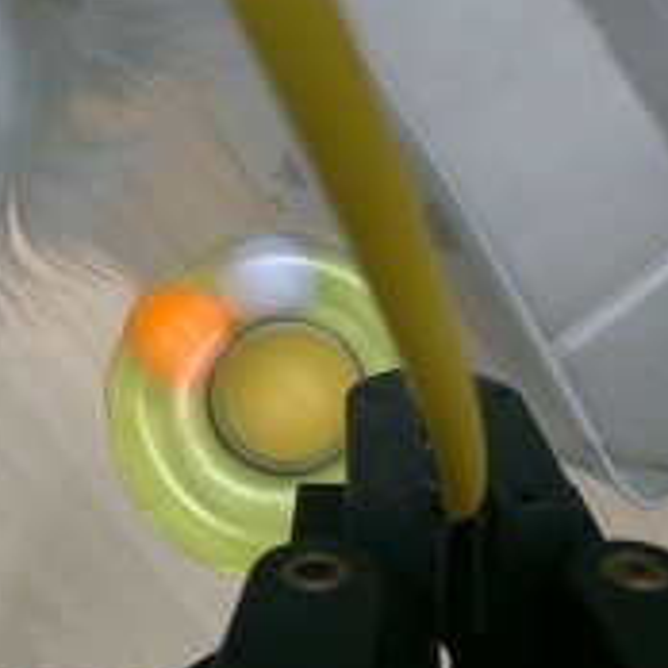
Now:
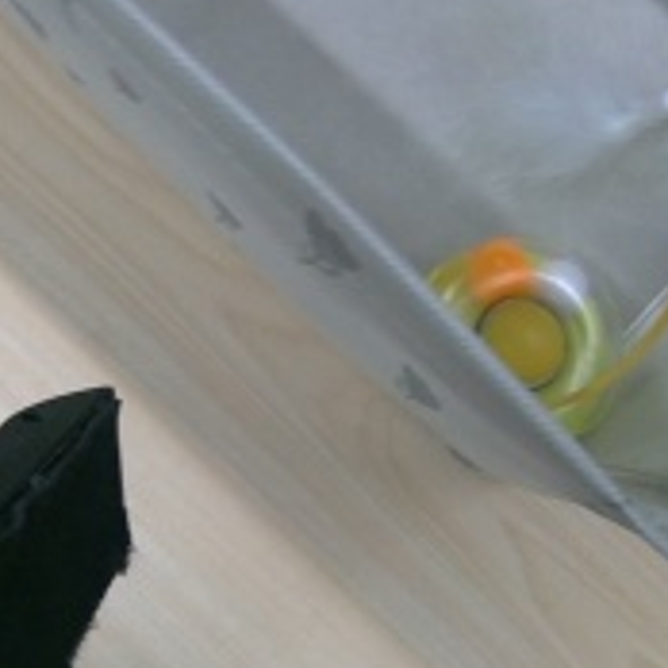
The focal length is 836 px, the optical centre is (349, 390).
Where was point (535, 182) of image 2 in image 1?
[511, 203]
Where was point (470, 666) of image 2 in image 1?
hidden
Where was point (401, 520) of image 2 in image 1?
hidden
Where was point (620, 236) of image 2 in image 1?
[565, 261]
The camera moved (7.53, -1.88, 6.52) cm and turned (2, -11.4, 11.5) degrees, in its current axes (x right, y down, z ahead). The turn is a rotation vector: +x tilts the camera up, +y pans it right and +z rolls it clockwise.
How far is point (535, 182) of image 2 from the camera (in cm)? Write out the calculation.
Match in image 1: (511, 203)
Lens distortion: small
Corrected for the turn = (511, 203) rotated by (-2, 11.4, -11.5) degrees = (649, 177)
Parallax in x = 649 - 535 = 114 px
Pixels from centre = 649 - 349 = 300 px
Depth = (focal length · move right - pixels from centre · move ahead) / parallax = (836 · 7.53 - 300 · 6.52) / 114 = (6295.08 - 1956) / 114 = 4339.08 / 114 = 38.1 cm
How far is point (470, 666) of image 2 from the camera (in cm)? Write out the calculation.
Match in image 1: hidden, so can't triangulate
Depth ≈ 37.8 cm
